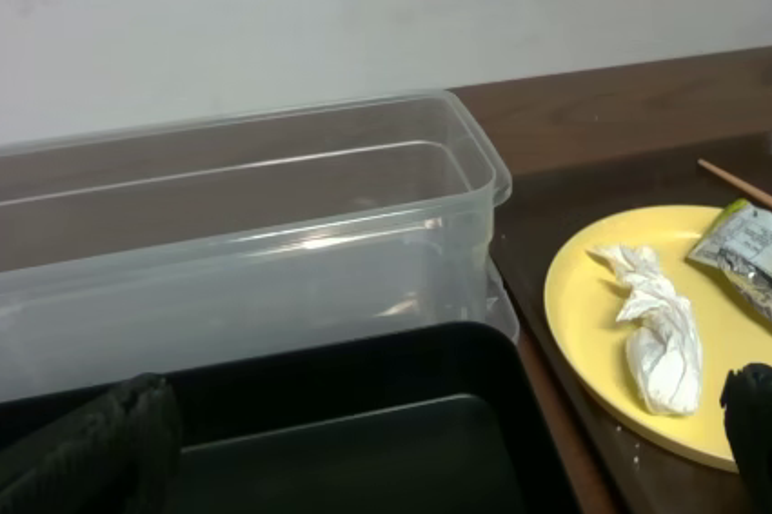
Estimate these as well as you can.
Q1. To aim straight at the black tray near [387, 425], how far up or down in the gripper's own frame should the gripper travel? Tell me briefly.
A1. Just 14.5 centimeters down.

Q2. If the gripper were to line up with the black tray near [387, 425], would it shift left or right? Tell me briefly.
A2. Pretty sure it's left.

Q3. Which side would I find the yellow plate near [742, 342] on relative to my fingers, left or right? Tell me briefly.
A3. Right, I think.

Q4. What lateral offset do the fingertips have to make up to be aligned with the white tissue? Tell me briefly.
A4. That's 10.1 centimeters right.

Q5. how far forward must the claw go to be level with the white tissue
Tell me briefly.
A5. It's 14.0 centimeters.

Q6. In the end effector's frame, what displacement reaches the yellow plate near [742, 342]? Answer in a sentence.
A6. Move the gripper 15.4 centimeters right, 13.2 centimeters down and 17.0 centimeters forward.

